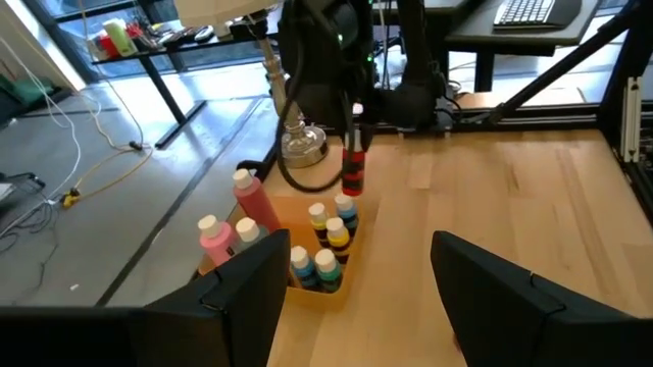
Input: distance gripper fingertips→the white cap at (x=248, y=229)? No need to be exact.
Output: Roughly 37 cm
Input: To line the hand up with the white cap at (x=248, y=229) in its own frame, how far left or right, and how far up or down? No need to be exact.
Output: 12 cm to the left, 16 cm down
